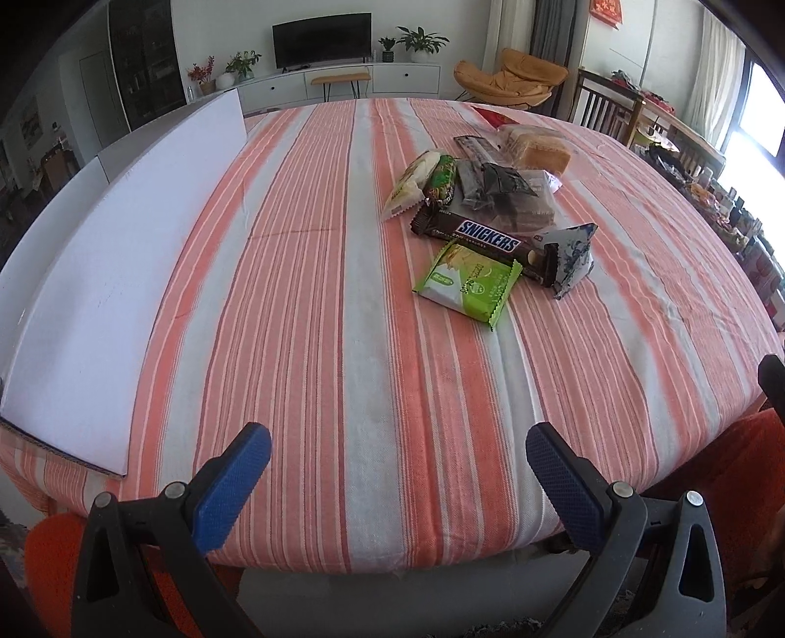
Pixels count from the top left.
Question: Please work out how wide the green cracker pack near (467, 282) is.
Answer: A grasp on the green cracker pack near (467, 282) requires a jaw opening of about 0.053 m.

